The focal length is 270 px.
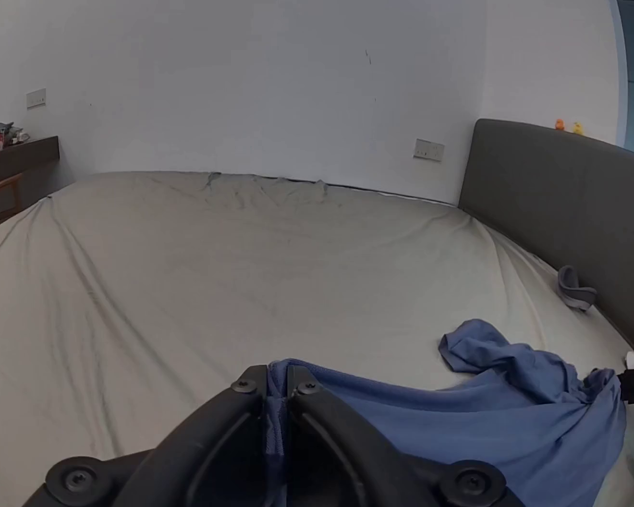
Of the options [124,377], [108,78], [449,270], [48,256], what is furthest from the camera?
[108,78]

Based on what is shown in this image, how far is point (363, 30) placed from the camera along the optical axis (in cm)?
99.2

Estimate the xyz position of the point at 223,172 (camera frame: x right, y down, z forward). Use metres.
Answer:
(-0.444, -0.395, 1.222)

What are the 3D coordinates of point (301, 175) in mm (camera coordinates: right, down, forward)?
(-70, -378, 1287)

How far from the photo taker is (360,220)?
892 millimetres

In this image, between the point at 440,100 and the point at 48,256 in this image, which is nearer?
the point at 48,256

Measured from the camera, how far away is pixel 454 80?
1131 mm

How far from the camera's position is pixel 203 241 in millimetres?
596

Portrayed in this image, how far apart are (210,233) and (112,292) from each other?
0.988ft

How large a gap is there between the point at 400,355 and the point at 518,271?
0.632 meters

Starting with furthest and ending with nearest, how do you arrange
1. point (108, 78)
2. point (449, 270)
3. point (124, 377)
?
point (108, 78), point (449, 270), point (124, 377)

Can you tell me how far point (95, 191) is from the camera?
2.735 ft

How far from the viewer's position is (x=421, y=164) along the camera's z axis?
133.2cm

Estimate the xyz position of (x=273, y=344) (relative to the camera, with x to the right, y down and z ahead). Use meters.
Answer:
(-0.059, 0.126, 0.362)

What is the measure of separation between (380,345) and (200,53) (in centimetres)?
132.5

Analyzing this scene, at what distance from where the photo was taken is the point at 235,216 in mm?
765

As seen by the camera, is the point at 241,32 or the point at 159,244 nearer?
the point at 159,244

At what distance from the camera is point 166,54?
908mm

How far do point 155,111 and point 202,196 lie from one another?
601mm

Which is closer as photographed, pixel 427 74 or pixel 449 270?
pixel 449 270

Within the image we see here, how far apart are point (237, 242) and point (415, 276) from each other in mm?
418

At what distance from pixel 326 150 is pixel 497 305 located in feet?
3.278

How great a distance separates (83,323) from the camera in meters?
0.299
